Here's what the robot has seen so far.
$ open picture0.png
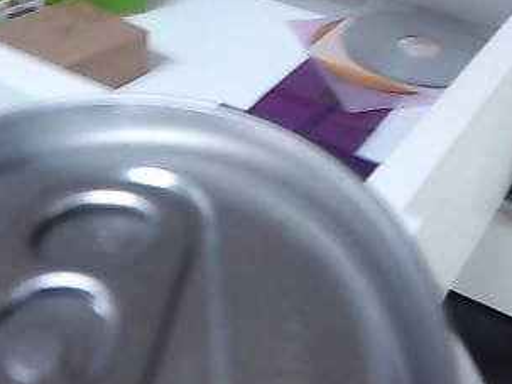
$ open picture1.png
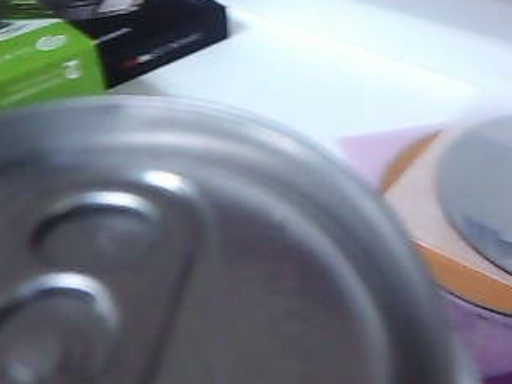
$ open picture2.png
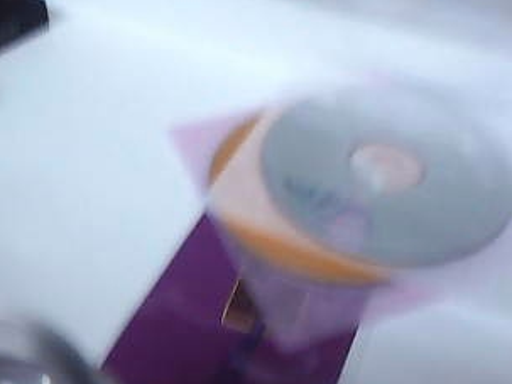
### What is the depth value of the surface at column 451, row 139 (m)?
about 0.383 m

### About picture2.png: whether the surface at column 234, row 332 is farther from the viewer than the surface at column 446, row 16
no

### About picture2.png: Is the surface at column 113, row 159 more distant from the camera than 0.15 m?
yes

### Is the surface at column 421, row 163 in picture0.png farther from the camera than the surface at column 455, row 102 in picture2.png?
no

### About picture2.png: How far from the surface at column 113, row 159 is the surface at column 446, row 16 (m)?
about 0.181 m

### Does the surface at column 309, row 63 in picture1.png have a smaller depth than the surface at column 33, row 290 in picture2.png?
no

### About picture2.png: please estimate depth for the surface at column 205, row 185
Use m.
about 0.370 m

